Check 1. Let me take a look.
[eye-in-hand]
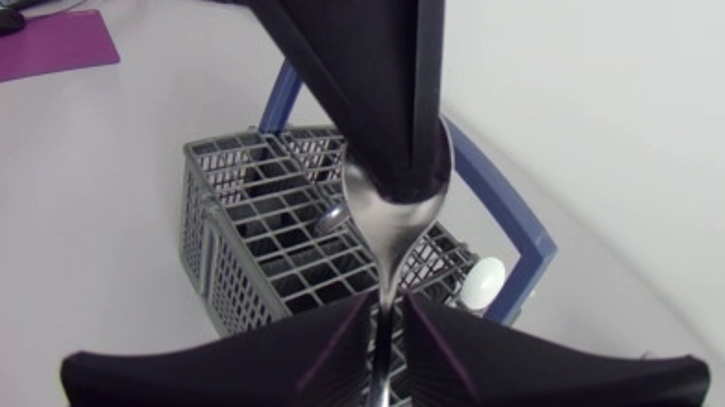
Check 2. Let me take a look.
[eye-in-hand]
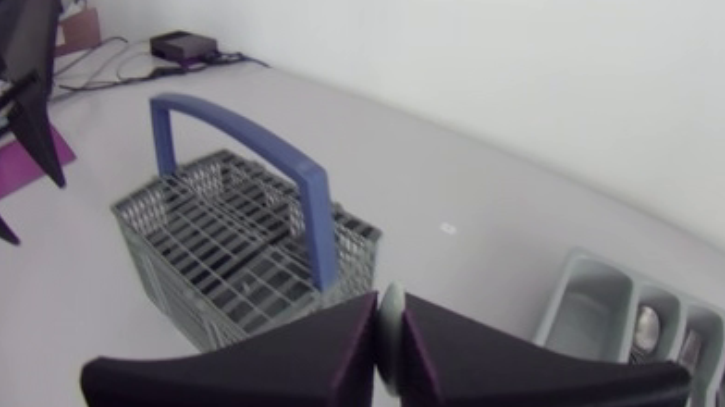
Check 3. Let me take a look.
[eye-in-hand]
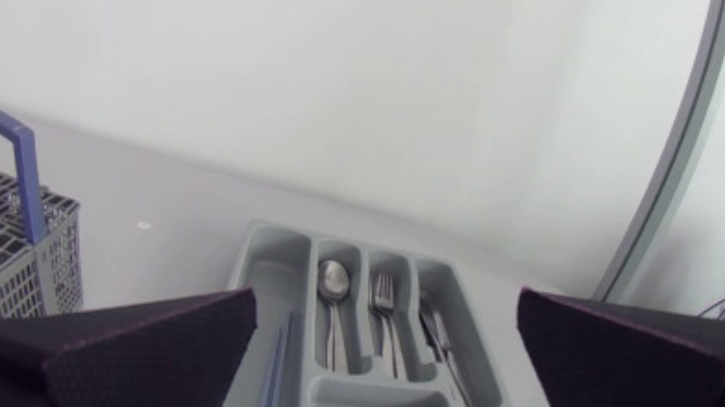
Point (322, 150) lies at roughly 0.791 m from the camera.
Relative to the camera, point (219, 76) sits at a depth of 0.735 m.
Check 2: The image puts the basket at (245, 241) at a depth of 0.325 m.
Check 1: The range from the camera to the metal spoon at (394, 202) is 0.102 m.
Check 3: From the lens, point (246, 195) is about 0.727 m away.
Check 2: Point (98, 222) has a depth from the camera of 0.508 m.
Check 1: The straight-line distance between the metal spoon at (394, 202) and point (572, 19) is 0.677 m.
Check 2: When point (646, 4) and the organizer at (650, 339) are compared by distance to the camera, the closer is the organizer at (650, 339).
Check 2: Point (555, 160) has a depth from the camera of 0.685 m.
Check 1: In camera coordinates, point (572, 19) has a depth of 0.597 m.
